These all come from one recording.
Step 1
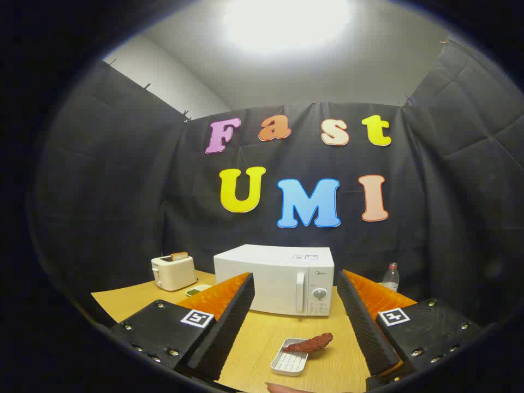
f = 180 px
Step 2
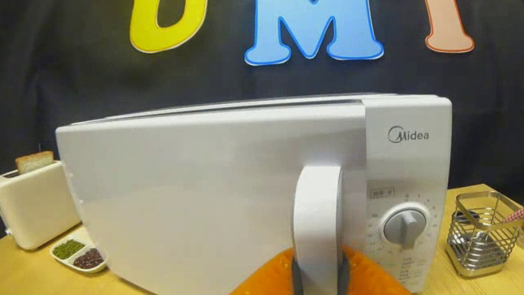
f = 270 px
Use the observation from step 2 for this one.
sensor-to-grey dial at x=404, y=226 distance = 173 mm
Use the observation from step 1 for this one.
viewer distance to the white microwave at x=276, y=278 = 481 mm
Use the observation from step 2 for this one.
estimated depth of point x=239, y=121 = 136 mm
